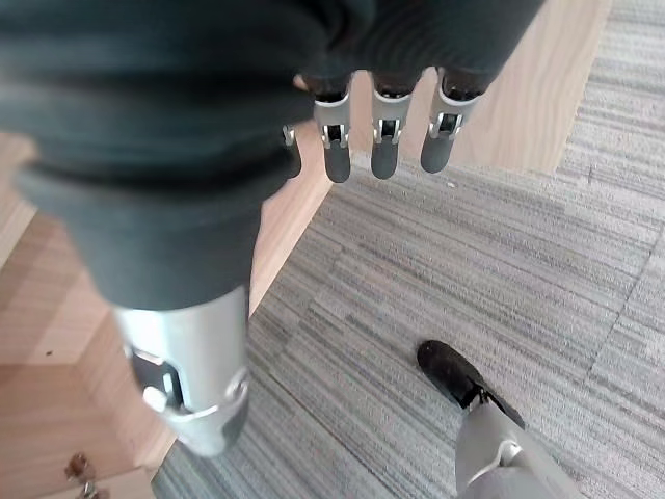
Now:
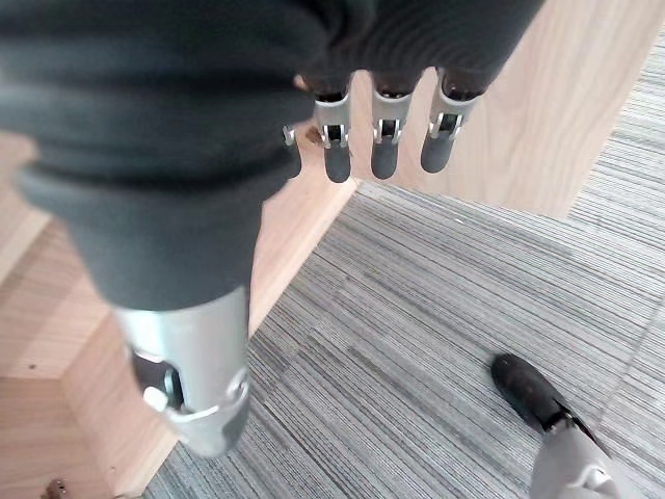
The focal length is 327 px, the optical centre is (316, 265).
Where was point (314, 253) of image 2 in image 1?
[310, 227]
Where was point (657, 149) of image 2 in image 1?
[650, 93]
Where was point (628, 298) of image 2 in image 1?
[620, 249]
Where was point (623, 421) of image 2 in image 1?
[614, 368]
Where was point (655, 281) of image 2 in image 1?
[647, 229]
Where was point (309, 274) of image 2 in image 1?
[305, 249]
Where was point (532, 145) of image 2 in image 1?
[513, 98]
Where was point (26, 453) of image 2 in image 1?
[49, 433]
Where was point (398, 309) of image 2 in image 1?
[392, 276]
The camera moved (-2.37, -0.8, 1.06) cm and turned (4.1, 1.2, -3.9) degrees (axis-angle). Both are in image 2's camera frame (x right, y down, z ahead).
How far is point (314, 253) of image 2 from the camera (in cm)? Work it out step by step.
Same point in image 1: (310, 227)
Lens distortion: small
Corrected for the turn = (310, 227) rotated by (-4.1, -1.2, 3.9) degrees = (305, 250)
Disparity in x = 305 - 314 = -9 px, too small to triangulate
Depth by eye ~ 72.0 cm
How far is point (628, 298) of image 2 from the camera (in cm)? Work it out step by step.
Same point in image 1: (620, 249)
Lens distortion: small
Corrected for the turn = (620, 249) rotated by (-4.1, -1.2, 3.9) degrees = (607, 293)
Disparity in x = 607 - 628 = -21 px
Pixels from centre = 607 - 316 = 291 px
Depth = (focal length * move right - pixels from centre * move ahead) / disparity = (327 * (-2.37) - 291 * 1.06) / (-21) = (-774.99 - 308.46) / (-21) = -1083.45 / (-21) = 51.6 cm
